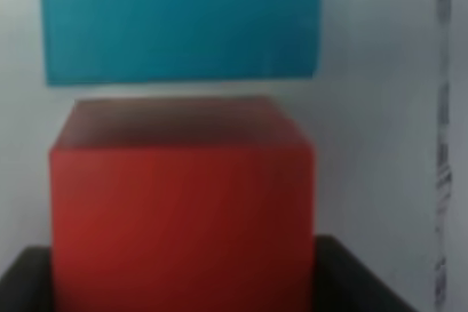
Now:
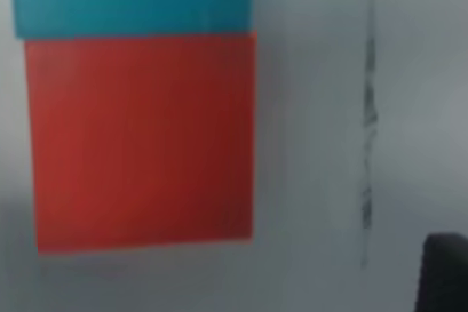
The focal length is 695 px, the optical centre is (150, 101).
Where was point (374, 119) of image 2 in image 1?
[448, 180]
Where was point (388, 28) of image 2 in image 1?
[464, 72]
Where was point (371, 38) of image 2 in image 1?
[444, 84]
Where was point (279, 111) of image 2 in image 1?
[337, 166]
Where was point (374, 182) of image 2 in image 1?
[449, 250]
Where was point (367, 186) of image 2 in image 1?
[441, 255]
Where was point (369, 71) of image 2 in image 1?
[442, 122]
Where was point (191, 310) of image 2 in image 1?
out of view
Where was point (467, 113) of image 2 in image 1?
out of view
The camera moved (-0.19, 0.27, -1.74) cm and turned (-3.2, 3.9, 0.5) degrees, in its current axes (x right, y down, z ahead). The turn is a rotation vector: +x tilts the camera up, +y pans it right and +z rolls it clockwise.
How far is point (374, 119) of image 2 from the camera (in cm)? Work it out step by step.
In image 1: (448, 180)
Lens distortion: small
Corrected for the turn = (448, 180) rotated by (3.2, -3.9, -0.5) degrees = (393, 137)
Shift in x = 393 - 374 = 19 px
Pixels from centre = 393 - 150 = 243 px
Depth = (focal length * move right - pixels from centre * move ahead) / shift = (695 * (-0.19) - 243 * (-1.74)) / 19 = (-132.05 - (-422.82)) / 19 = 290.77 / 19 = 15.3 cm
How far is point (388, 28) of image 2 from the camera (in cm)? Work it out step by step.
In image 1: (464, 72)
Lens distortion: small
Corrected for the turn = (464, 72) rotated by (3.2, -3.9, -0.5) degrees = (409, 32)
Shift in x = 409 - 388 = 21 px
Pixels from centre = 409 - 150 = 259 px
Depth = (focal length * move right - pixels from centre * move ahead) / shift = (695 * (-0.19) - 259 * (-1.74)) / 21 = (-132.05 - (-450.66)) / 21 = 318.61 / 21 = 15.2 cm
